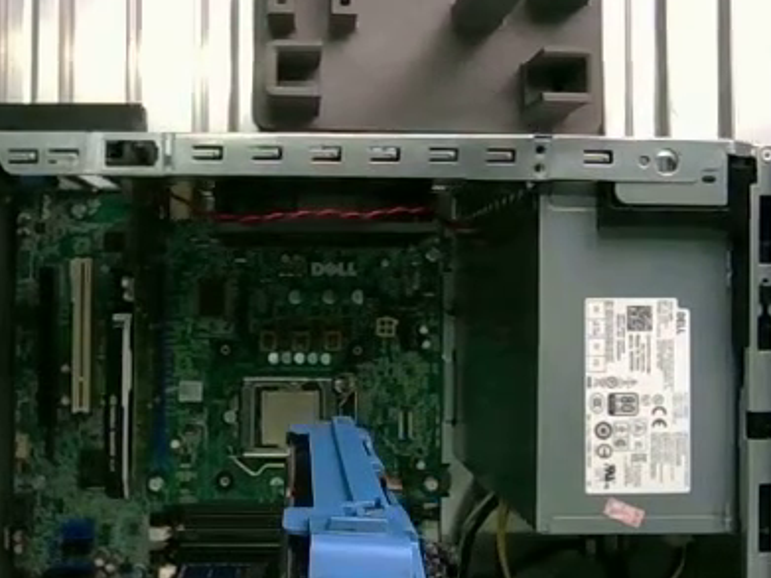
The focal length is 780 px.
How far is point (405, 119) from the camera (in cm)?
45.6
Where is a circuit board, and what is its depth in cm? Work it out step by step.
Position in the image: (162, 391)
Endpoints: (15, 411), (441, 422)
Size in the image = √((441 - 15)² + (422 - 411)²) = 426 px
Real size ≈ 24.2 cm
Distance = focal length × real size / size in the image = 780 × 24.2 / 426 = 44.3 cm
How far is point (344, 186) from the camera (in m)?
0.30
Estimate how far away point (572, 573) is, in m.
0.45
